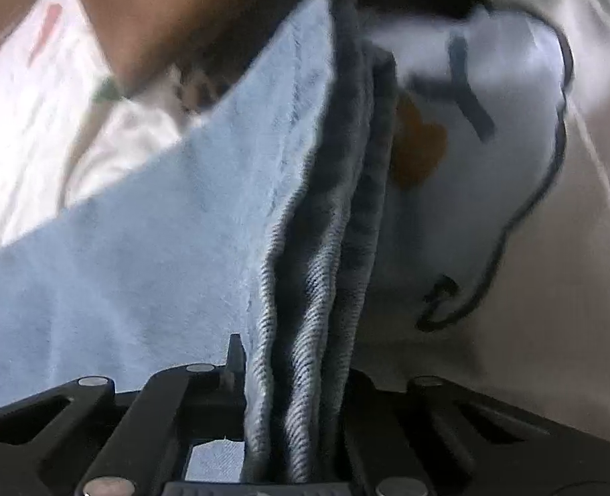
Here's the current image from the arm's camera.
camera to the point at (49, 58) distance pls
Around 42.6 cm.

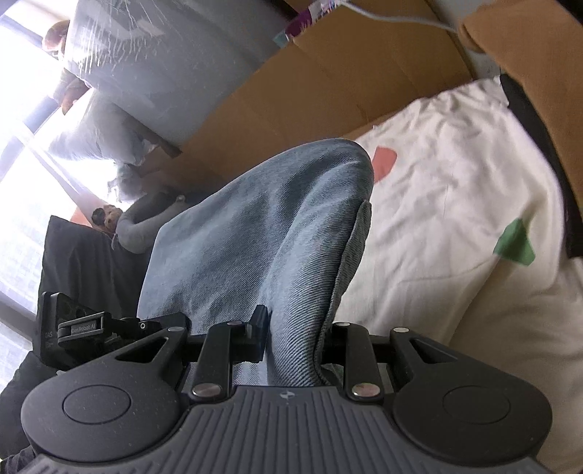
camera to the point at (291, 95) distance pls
Around 48.9 cm.

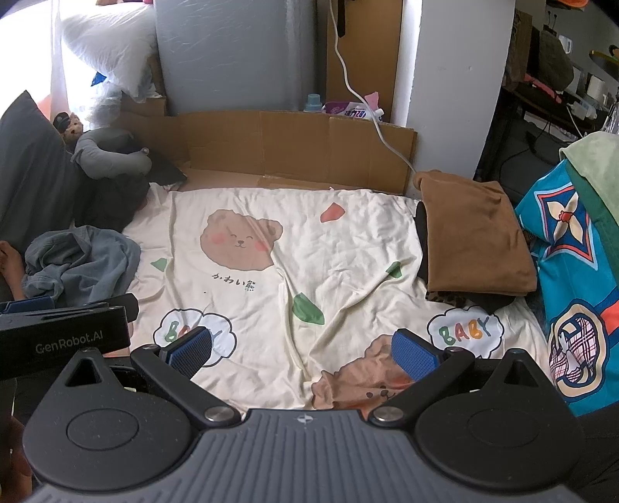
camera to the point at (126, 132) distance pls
Around 83.7 cm.

